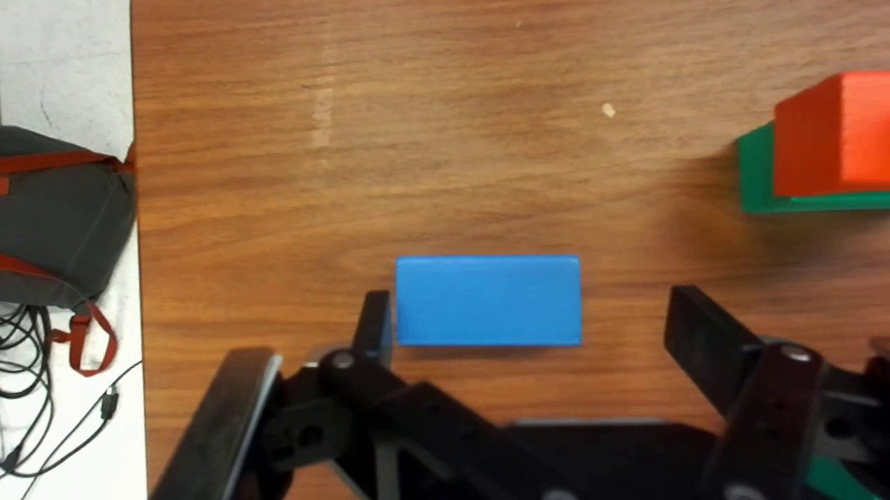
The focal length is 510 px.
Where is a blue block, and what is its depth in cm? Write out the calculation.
Position in the image: (489, 300)
Edge pixels: (488, 255), (488, 346)
Span in pixels = 346 − 255 = 91 px
True span ≈ 3.0 cm
Depth = focal length × true span ÷ span in pixels = 510 × 3.0 ÷ 91 = 16.8 cm
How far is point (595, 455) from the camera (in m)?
0.09
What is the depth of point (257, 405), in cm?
9.7
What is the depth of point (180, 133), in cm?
20.2
